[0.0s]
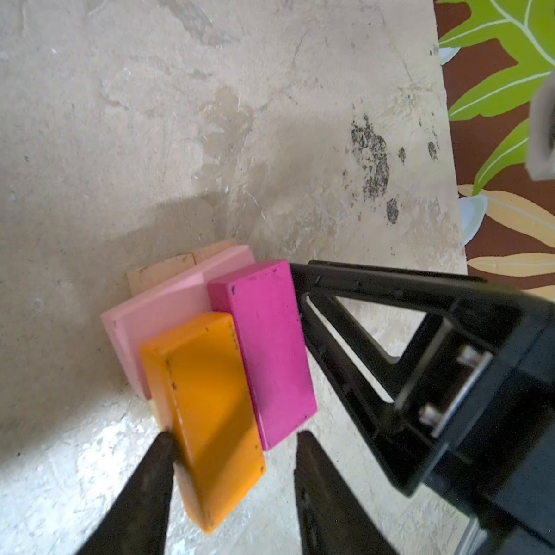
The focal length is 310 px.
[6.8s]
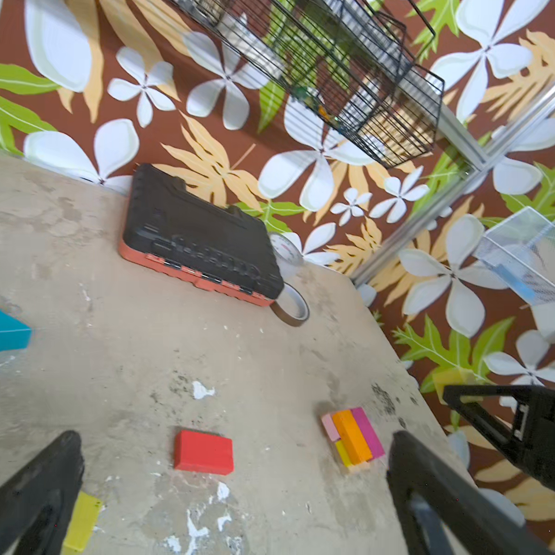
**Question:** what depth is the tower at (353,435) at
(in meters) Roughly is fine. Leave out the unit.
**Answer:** 0.40

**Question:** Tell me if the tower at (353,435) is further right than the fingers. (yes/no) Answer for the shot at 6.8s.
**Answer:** Yes.

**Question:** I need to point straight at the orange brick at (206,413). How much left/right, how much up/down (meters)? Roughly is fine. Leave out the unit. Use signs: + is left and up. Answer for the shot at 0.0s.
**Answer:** 0.01, 0.01

